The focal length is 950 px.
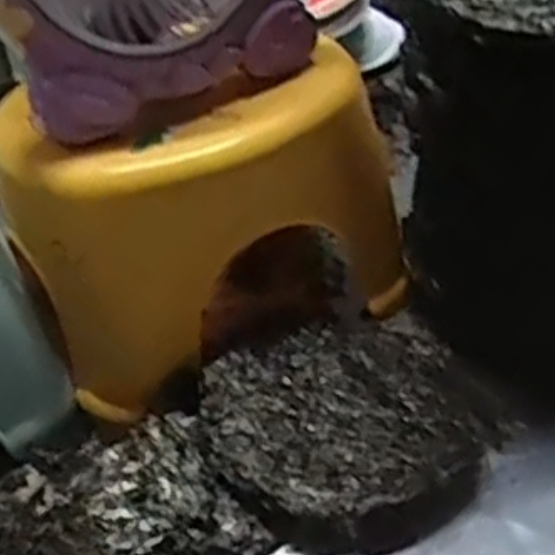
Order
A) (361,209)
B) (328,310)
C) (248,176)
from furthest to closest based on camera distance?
(328,310), (361,209), (248,176)

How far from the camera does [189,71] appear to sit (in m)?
0.70

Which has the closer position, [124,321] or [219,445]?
[219,445]

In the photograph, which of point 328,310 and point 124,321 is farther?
point 328,310

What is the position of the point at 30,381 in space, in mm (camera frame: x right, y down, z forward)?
(-176, 75, 684)

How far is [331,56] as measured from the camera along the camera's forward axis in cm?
76.5

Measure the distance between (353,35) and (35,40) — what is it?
724 mm

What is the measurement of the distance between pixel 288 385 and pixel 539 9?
30.0cm

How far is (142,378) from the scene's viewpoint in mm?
749

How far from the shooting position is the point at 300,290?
84.7 cm

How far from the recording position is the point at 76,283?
0.70 m

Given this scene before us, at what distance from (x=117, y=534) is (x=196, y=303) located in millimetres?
207

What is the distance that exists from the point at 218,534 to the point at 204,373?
12.7cm

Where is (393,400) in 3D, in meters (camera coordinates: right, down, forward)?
(0.086, 0.091, 0.695)

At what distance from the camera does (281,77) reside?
73.7 cm

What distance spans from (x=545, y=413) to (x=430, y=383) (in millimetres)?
93

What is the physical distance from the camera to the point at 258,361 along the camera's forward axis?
703mm

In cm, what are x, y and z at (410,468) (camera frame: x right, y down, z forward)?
(8.9, 12.8, 62.4)

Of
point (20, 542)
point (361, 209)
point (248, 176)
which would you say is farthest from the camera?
point (361, 209)

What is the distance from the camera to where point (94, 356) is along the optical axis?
73.1cm

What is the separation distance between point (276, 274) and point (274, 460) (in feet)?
0.83

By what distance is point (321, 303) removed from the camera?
849 mm

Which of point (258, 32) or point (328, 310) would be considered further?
point (328, 310)
